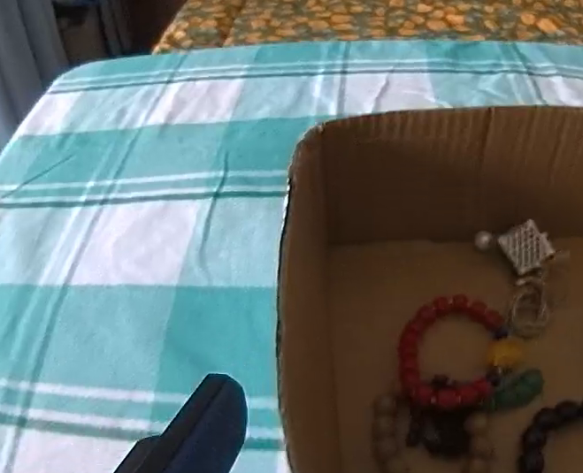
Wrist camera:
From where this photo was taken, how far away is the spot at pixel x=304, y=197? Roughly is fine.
Around 252 mm.

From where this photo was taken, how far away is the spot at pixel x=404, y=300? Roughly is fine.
Around 292 mm.

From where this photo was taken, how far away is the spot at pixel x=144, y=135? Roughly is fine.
Around 447 mm.

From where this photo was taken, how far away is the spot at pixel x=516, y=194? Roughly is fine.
Around 289 mm.

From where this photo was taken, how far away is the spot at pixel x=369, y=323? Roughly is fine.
Around 284 mm.

